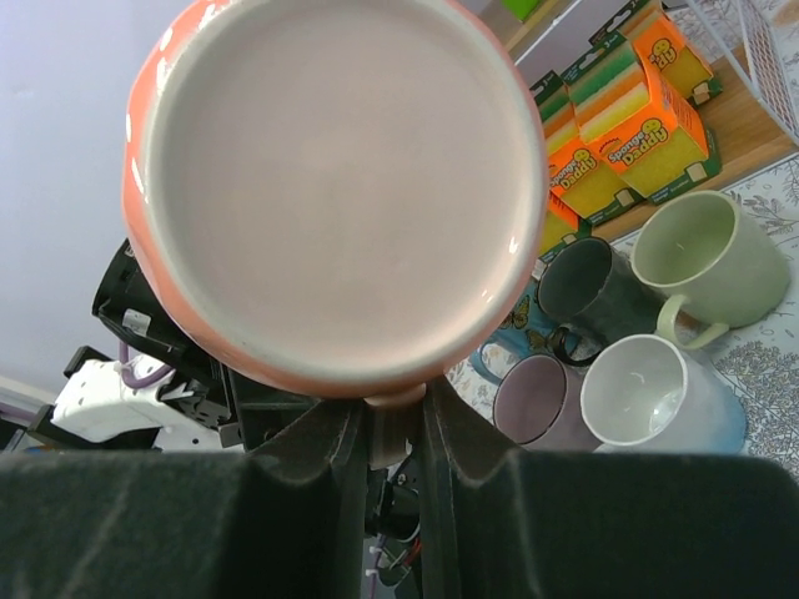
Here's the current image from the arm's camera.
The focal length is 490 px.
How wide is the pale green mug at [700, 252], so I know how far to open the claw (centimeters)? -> 9.2 cm
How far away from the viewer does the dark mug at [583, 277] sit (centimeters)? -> 49.8 cm
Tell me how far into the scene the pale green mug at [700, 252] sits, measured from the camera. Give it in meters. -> 0.417 m
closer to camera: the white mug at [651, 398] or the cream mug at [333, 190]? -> the cream mug
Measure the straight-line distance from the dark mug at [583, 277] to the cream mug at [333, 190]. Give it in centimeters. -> 45.9 cm
